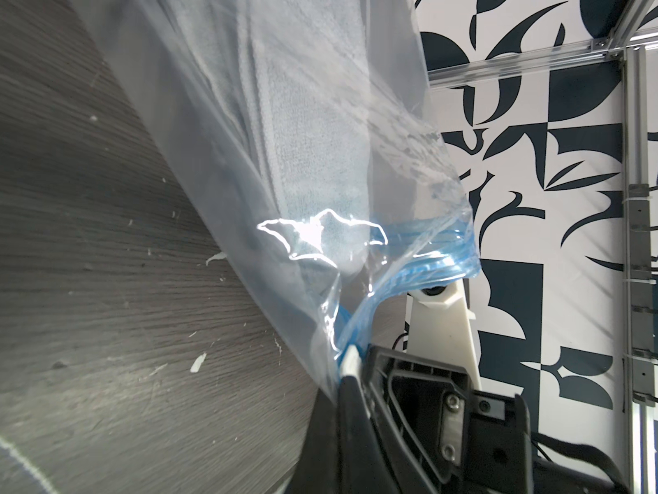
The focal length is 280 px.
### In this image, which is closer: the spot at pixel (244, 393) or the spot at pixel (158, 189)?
the spot at pixel (158, 189)

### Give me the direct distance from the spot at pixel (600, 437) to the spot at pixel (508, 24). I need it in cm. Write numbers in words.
eighty-five centimetres

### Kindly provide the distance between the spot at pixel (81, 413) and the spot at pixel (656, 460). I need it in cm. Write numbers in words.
eighty-six centimetres

